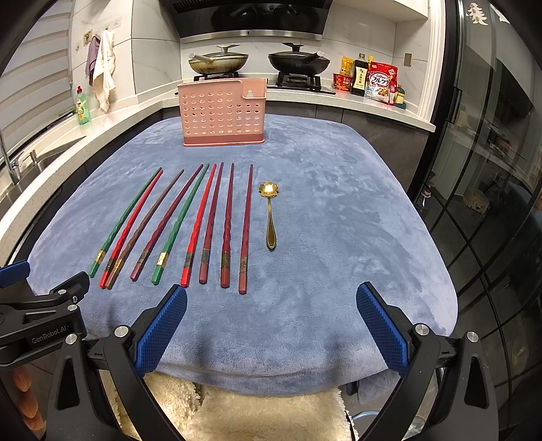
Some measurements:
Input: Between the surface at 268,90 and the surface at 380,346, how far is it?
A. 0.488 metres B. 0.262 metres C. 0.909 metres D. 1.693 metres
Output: C
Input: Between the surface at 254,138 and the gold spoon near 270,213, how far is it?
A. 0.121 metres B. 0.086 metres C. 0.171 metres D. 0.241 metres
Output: D
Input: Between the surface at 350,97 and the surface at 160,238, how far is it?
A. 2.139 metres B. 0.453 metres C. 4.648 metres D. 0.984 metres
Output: D
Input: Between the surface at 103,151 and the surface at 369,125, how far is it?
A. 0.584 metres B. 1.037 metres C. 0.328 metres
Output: B
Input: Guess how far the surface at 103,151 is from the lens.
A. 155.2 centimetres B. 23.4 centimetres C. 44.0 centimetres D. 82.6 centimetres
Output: C
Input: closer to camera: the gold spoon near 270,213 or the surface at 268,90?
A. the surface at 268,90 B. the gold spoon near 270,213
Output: B
